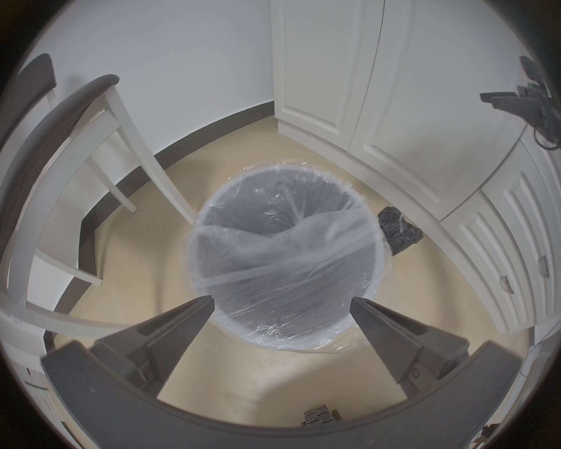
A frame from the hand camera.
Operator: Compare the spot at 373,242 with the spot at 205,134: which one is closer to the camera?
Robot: The spot at 373,242
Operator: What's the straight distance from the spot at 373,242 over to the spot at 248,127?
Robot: 87.3 cm
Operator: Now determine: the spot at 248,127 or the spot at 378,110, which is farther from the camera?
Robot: The spot at 248,127
